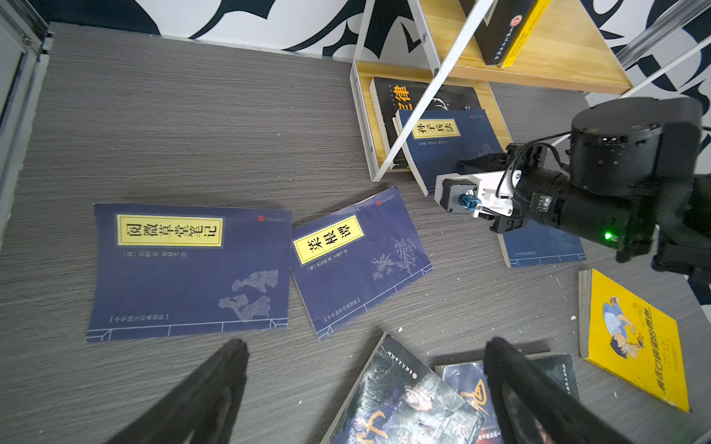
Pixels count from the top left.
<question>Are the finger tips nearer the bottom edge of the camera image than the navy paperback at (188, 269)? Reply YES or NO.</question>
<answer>YES.</answer>
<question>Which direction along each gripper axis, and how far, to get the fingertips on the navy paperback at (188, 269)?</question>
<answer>Left by 190 mm, then down by 86 mm, then forward by 157 mm.</answer>
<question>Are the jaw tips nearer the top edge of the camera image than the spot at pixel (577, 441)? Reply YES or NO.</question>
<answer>YES.</answer>
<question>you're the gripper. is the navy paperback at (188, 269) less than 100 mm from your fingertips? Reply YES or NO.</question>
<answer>NO.</answer>
